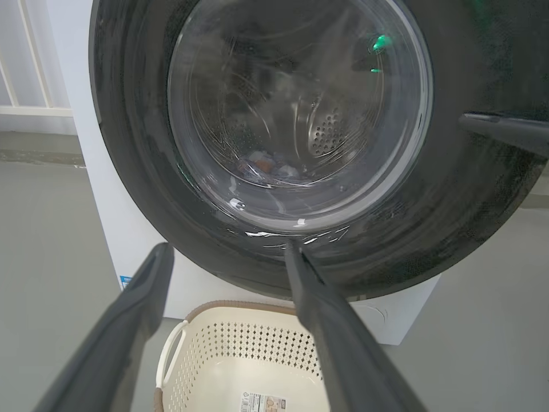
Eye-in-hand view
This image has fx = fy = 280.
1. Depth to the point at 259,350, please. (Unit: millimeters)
About 523 millimeters from the camera.
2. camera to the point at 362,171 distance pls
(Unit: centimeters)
Somewhere near 38.0 centimeters.
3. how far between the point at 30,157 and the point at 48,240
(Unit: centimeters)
roughly 56.5 centimeters
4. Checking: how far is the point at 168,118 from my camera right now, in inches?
13.3 inches.
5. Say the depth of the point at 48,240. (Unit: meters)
Around 0.725 meters.
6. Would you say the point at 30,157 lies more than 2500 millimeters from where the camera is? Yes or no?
No
